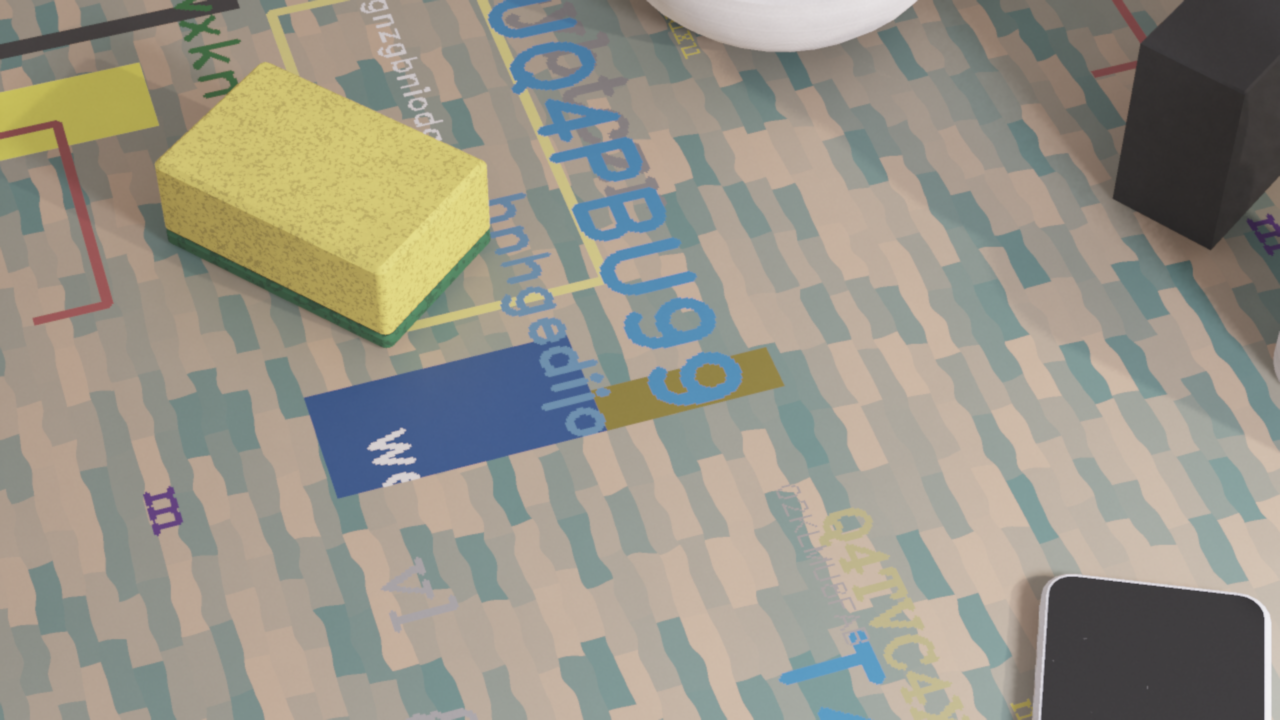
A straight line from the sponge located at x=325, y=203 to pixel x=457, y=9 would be 5.9 in long.
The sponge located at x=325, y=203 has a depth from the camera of 37.2 in.
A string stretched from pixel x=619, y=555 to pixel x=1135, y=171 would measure 9.2 in.
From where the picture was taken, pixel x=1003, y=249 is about 38.8 in away.
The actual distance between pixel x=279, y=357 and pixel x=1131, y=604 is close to 11.5 in.
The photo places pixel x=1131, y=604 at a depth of 34.4 in.
